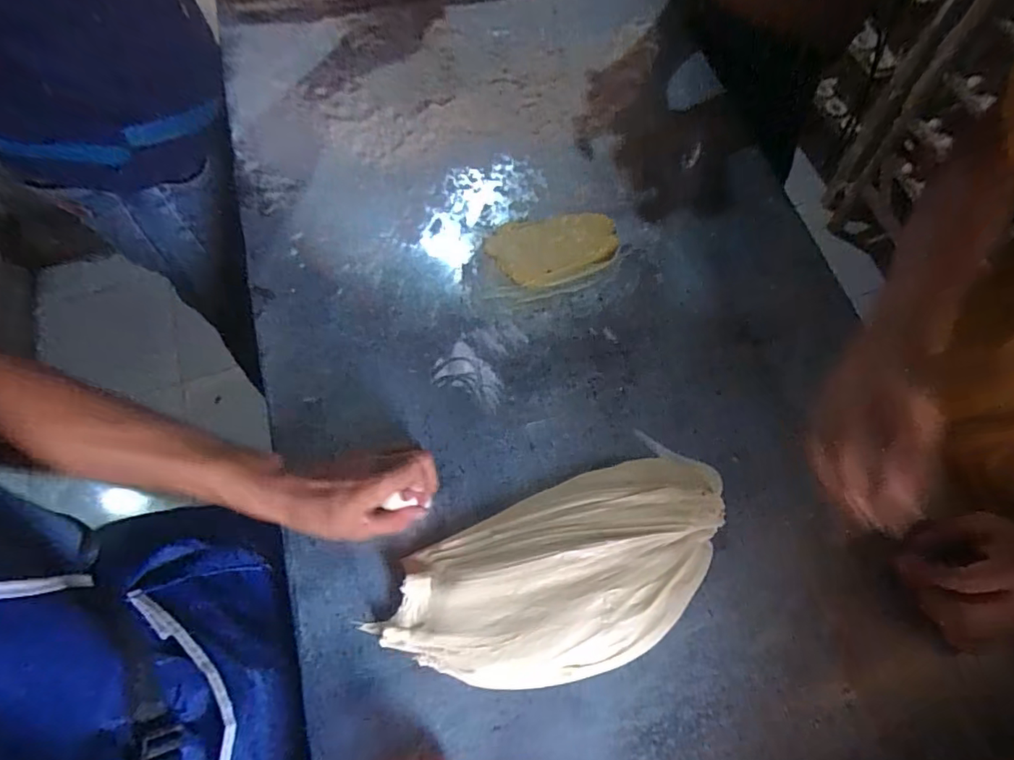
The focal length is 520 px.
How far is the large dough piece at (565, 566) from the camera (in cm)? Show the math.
Endpoints: (378, 645), (720, 476)
Real span ≈ 33.0 cm
Span in pixels = √((720 − 378)² + (645 − 476)²) = 381 px
Distance = focal length × real span / span in pixels = 520 × 33.0 / 381 = 45.0 cm
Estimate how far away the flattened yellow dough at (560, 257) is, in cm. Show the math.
Endpoints: (490, 261), (619, 241)
Real span ≈ 14.7 cm
Span in pixels = √((619 − 490)² + (261 − 241)²) = 131 px
Distance = focal length × real span / span in pixels = 520 × 14.7 / 131 = 58.4 cm
